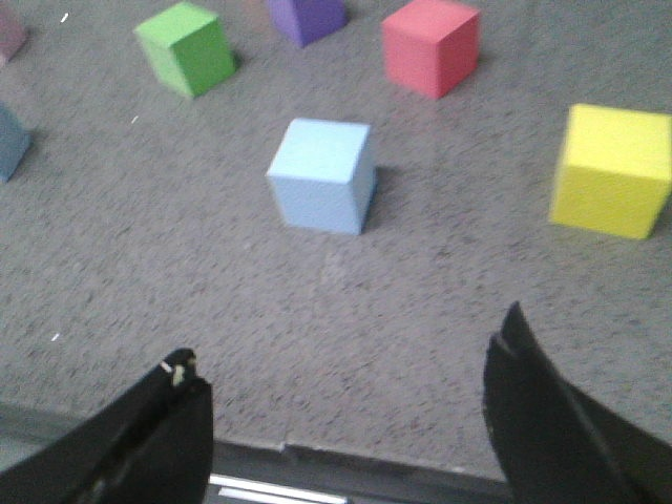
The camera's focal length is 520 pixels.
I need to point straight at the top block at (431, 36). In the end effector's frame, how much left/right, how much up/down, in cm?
Right 7.6 cm, up 7.8 cm.
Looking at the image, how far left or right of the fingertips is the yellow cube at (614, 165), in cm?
Right 16.8 cm.
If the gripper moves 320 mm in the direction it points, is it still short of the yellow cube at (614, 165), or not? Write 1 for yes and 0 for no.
0
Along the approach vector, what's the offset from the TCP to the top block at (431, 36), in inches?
Approx. 14.5 in.
